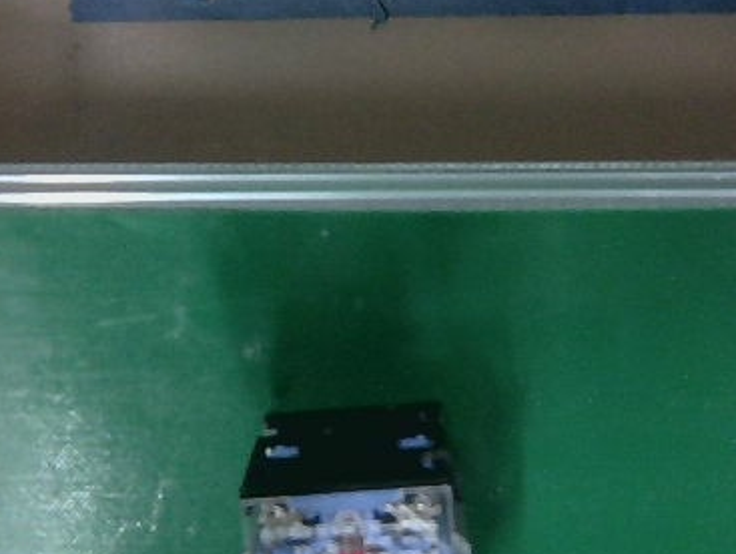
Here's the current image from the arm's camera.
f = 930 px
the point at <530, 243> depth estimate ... 155 mm
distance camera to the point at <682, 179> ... 160 mm
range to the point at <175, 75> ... 215 mm
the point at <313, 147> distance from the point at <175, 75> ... 35 mm
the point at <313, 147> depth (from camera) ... 219 mm
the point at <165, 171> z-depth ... 168 mm
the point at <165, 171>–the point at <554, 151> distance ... 95 mm
